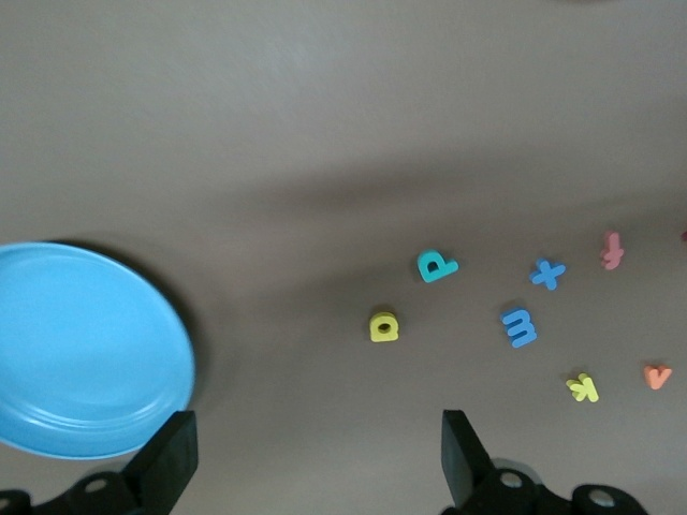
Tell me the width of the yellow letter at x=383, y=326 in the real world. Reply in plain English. The span of the yellow letter at x=383, y=326 from edge to edge is 25 mm.
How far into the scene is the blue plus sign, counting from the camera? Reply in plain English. From where the picture was taken, the blue plus sign is about 356 mm away.
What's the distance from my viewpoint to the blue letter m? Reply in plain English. From where the picture was taken, the blue letter m is about 372 mm away.
